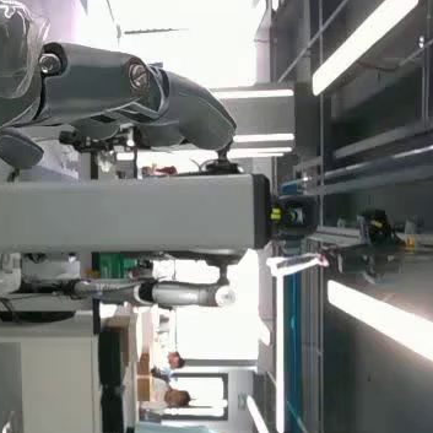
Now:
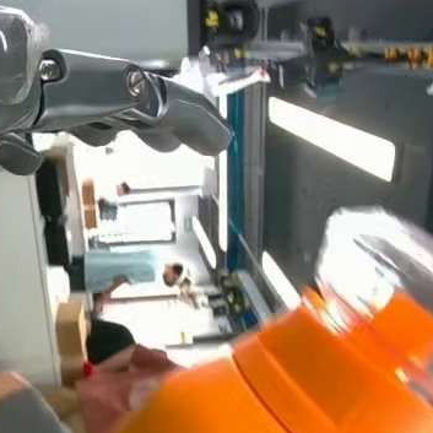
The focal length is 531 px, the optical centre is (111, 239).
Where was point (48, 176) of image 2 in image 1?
[111, 345]
